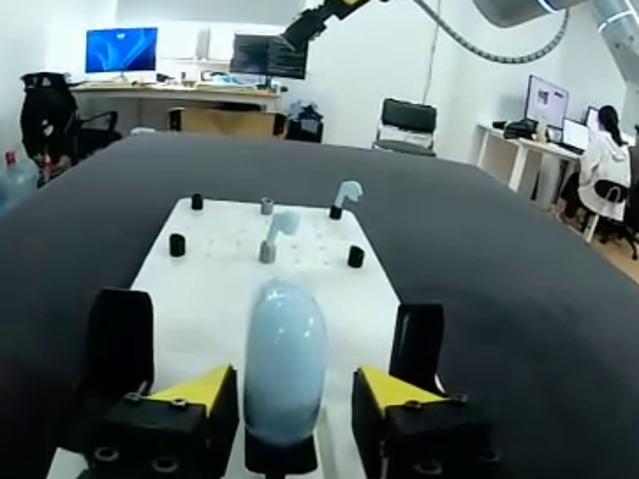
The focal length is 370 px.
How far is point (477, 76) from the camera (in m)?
2.44
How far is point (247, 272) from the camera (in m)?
0.23
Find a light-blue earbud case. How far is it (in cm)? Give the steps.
Pixel: (286, 360)
Endpoints: (246, 360), (327, 365)
Apparent span = sqrt((327 - 246)^2 + (365 - 360)^2) = 81 px
Real span: about 2.1 cm
Distance = focal length * real span / apparent span = 370 * 2.1 / 81 = 9.6 cm
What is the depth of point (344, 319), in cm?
19.8
